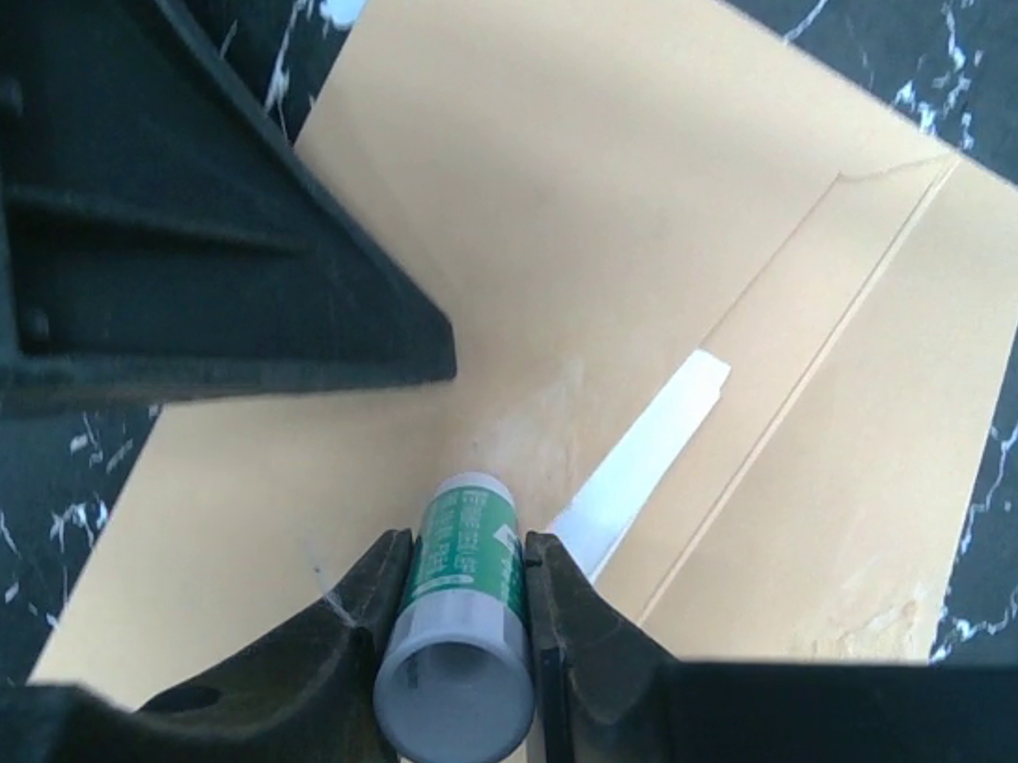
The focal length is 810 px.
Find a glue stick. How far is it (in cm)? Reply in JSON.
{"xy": [452, 696], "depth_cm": 10.0}
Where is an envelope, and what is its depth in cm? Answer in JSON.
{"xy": [649, 198], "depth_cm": 15.4}
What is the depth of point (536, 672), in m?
0.097
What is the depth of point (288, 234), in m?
0.132
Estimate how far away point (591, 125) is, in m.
0.152
